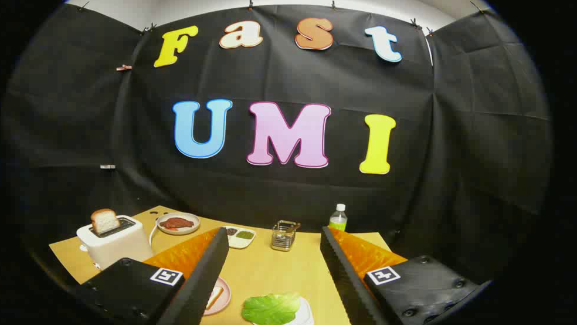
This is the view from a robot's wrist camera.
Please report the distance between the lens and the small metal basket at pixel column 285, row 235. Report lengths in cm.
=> 65.5 cm
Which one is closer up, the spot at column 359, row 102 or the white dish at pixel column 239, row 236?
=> The white dish at pixel column 239, row 236
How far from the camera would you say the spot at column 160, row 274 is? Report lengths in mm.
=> 60 mm
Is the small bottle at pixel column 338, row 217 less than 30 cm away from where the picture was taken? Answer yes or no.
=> No
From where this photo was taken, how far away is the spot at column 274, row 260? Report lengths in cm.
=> 57.8 cm
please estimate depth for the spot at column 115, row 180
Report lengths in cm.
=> 82.2 cm
